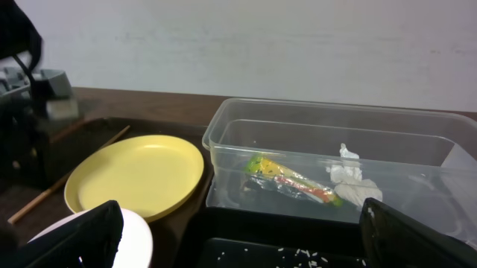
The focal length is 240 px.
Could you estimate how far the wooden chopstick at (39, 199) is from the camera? 31.9 centimeters
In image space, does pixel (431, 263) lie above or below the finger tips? Below
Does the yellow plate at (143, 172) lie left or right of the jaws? Left
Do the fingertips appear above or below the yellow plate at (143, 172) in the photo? Below
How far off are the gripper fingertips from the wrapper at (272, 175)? 18.7 centimeters
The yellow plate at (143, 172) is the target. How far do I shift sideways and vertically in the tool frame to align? 14.2 centimeters left, then 13.5 centimeters down
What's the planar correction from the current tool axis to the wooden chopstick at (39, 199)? 26.4 centimeters left, then 14.2 centimeters down
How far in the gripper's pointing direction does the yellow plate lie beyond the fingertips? 23.5 centimeters
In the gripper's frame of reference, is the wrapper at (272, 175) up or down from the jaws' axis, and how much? 8.8 centimeters down
